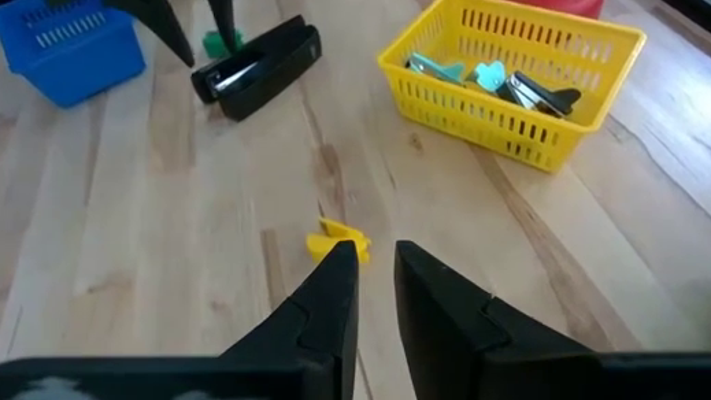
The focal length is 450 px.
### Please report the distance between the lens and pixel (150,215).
32.6 centimeters

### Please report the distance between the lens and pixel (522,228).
28.8 centimeters

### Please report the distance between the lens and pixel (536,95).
30.7 centimeters

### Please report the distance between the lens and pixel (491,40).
36.8 centimeters

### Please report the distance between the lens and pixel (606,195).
29.5 centimeters

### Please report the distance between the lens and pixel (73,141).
38.9 centimeters

